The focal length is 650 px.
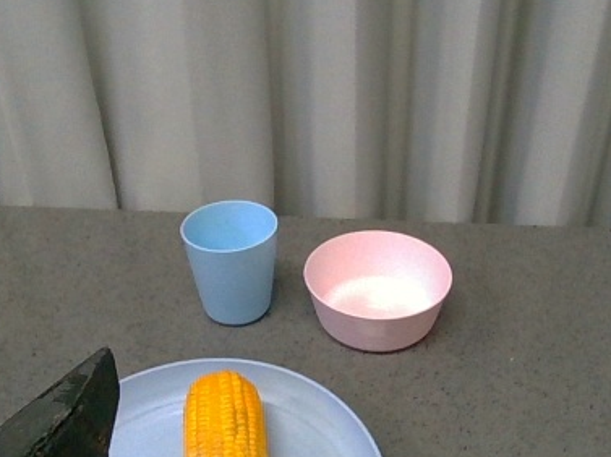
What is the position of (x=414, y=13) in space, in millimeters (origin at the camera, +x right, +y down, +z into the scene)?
(104, -206, 615)

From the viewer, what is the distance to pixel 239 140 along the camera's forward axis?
2.151ft

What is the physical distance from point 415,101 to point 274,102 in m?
0.144

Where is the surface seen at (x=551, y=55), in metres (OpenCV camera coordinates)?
(0.231, -0.162, 0.596)

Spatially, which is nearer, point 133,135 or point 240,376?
point 240,376

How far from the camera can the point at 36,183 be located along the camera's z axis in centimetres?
69.9

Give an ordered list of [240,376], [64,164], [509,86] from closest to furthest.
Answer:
[240,376] → [509,86] → [64,164]

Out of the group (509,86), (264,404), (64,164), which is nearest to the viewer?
(264,404)

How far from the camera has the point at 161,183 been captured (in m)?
0.696

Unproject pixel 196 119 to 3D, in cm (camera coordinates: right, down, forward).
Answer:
(-10.7, -10.8, 63.9)

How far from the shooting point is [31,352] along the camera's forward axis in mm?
519

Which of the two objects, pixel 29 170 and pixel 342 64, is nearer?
pixel 342 64

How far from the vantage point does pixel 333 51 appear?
23.71 inches

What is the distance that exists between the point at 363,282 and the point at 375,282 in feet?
0.033

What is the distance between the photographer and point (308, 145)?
67.0cm

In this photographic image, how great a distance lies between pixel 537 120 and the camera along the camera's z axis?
0.632 metres

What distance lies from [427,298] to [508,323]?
0.069m

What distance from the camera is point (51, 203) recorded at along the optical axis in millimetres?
713

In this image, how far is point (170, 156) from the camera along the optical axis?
0.672 metres

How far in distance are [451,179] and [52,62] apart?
0.411m

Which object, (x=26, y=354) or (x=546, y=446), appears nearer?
(x=546, y=446)

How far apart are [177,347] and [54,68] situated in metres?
0.303
